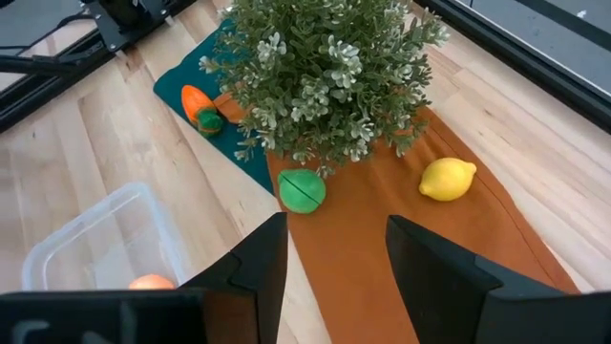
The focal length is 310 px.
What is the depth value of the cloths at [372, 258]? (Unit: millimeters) Approximately 325 mm
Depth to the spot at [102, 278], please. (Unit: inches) Approximately 15.5 in
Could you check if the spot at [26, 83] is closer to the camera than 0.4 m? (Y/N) N
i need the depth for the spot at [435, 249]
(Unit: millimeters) Approximately 78 mm
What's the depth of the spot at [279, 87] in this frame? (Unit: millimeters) Approximately 234 mm
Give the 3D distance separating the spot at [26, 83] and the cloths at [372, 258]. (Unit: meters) Approximately 0.670 m
